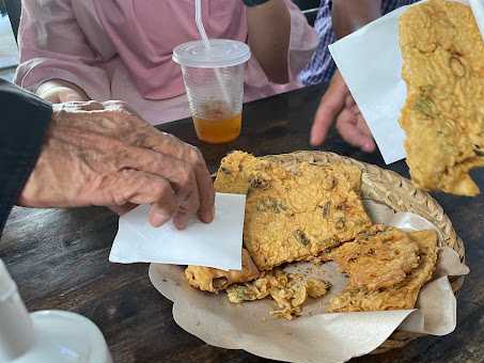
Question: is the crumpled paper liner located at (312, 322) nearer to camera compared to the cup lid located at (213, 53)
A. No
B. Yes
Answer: B

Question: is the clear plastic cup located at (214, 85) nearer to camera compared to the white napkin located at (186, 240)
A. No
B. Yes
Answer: A

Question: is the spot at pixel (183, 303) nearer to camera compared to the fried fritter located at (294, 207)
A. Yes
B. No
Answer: A

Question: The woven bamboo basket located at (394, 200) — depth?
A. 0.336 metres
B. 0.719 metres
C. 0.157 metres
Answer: B

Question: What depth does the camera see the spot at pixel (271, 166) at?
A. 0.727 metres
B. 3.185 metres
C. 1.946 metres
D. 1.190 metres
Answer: A

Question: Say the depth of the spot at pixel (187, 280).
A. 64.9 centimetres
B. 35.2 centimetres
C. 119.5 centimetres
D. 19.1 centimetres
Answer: A

